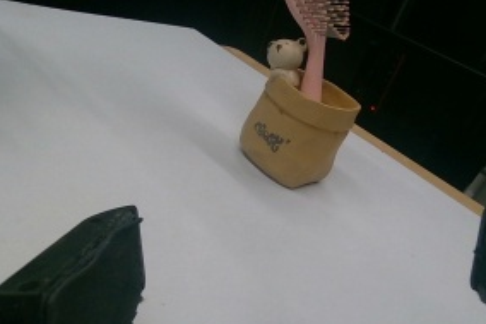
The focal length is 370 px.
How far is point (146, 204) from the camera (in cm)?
23.3
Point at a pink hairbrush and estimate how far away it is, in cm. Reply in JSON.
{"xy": [315, 23], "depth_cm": 27.5}
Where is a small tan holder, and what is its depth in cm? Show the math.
Location: (296, 127)
Edge pixels: (256, 105), (336, 150)
Apparent span = sqrt((336 - 256)**2 + (150 - 105)**2) = 92 px
True span ~ 7.6 cm
Depth = focal length * true span / apparent span = 370 * 7.6 / 92 = 30.6 cm
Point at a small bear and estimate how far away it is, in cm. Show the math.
Location: (286, 50)
Edge pixels: (287, 40), (287, 81)
Apparent span = 81 - 40 = 41 px
True span ~ 3.0 cm
Depth = focal length * true span / apparent span = 370 * 3.0 / 41 = 27.1 cm
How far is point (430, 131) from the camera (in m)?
1.690
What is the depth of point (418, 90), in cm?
174.1
